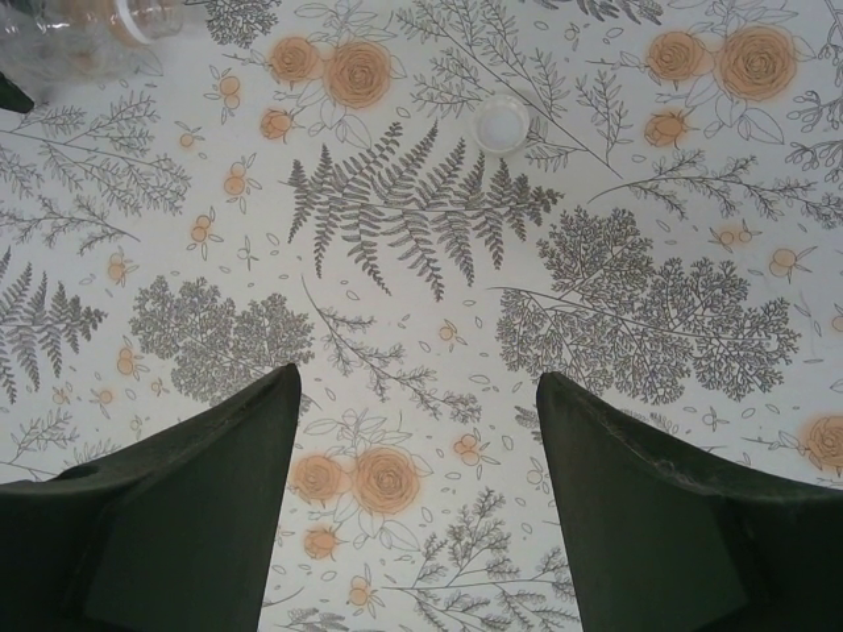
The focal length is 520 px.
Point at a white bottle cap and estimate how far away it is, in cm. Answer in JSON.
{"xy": [502, 117], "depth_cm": 28.1}
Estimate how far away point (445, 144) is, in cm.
29.4
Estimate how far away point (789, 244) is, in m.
0.27
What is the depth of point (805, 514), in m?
0.05
